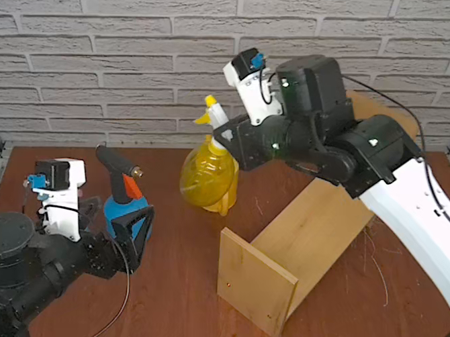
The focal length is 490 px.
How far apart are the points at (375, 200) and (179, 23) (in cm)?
65.9
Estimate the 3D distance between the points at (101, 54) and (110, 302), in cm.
53.1
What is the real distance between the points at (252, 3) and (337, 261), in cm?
53.9
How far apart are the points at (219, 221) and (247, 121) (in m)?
0.48
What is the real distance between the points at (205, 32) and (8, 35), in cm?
41.8
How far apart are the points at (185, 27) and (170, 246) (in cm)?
46.1
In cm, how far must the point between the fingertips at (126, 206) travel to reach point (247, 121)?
19.4
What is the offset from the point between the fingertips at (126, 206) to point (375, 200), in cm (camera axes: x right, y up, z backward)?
28.0, 1.0, 13.7
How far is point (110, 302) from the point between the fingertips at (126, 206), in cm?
38.5
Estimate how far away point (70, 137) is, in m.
1.26
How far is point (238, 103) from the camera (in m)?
1.17
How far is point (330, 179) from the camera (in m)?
0.53
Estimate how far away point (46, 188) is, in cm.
52.5
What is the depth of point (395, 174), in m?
0.49
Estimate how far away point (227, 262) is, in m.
0.84
